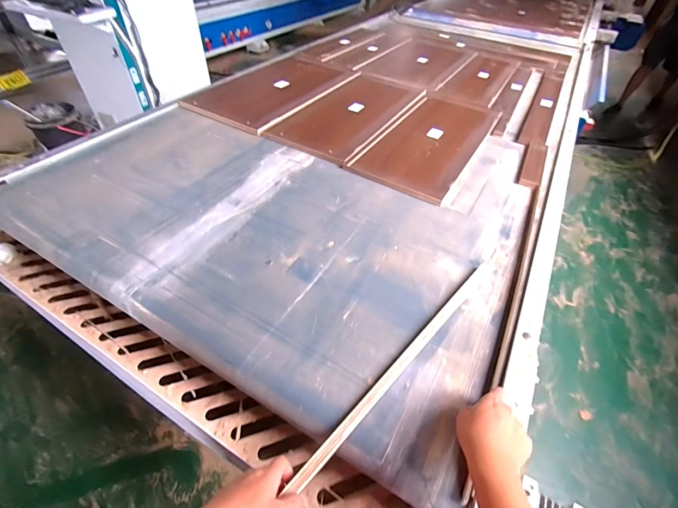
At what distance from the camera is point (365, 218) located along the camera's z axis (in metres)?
0.888

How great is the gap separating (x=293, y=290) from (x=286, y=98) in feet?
3.237

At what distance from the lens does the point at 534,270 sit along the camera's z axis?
2.577ft

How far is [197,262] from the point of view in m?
0.768

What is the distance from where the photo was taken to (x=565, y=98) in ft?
5.101

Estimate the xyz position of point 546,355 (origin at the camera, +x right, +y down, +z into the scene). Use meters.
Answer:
(1.085, 0.532, 1.779)

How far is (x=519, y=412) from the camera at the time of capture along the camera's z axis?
22.03 inches

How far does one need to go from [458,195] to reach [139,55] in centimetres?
229.9

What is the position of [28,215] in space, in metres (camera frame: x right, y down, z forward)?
(-0.737, -0.091, 0.807)

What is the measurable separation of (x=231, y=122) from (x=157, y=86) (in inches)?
63.93

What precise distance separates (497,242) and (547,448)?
1.168 m

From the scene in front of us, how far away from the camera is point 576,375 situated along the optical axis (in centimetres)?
169.4

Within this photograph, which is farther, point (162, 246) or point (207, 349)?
point (162, 246)

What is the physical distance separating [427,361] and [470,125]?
1000mm

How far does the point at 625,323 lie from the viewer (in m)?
1.985

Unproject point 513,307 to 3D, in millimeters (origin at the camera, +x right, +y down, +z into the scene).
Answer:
(366, 111, 712)

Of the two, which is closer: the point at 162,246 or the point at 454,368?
the point at 454,368

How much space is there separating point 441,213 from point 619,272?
2.088 metres

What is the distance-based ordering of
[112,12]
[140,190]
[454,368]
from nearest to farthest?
[454,368]
[140,190]
[112,12]

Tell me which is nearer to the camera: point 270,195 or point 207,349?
point 207,349

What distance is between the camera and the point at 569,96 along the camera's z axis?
1.583 meters

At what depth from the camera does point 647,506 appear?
52.30 inches

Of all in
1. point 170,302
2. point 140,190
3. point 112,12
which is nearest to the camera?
point 170,302
